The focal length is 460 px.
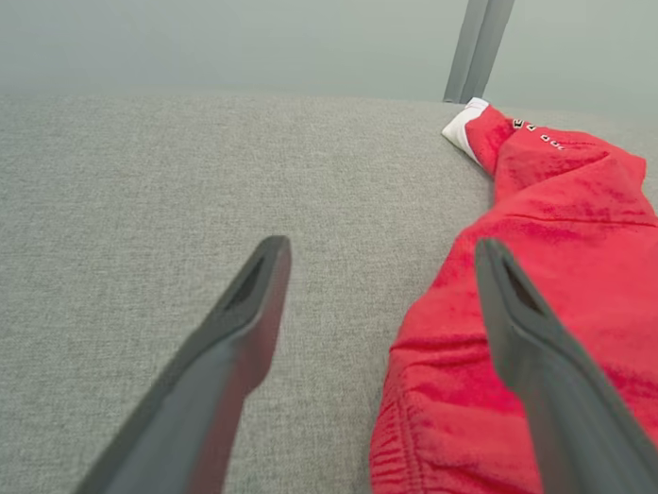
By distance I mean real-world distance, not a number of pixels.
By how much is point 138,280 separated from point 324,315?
0.296 feet

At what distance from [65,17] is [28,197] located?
1.557 feet

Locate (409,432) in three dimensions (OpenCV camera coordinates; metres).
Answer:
(0.024, 0.055, 0.137)

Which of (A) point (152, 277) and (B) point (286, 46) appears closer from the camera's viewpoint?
(A) point (152, 277)

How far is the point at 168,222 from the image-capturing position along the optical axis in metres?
0.26

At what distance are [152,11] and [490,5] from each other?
0.48m

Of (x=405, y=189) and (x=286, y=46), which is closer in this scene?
(x=405, y=189)

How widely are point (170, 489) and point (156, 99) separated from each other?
36.6 cm

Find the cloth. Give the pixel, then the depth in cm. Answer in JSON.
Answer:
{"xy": [656, 329], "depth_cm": 18.4}

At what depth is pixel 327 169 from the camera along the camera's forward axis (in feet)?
1.00

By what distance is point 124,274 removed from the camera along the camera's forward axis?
22.8 centimetres

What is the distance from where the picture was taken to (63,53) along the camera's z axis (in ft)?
2.09

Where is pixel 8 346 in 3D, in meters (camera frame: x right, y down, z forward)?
(-0.132, 0.041, 0.197)

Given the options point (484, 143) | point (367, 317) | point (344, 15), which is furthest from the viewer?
point (344, 15)

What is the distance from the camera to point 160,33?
630 mm

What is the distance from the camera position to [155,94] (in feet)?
1.25

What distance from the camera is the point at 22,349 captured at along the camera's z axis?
0.20m

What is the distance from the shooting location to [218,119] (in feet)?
1.15
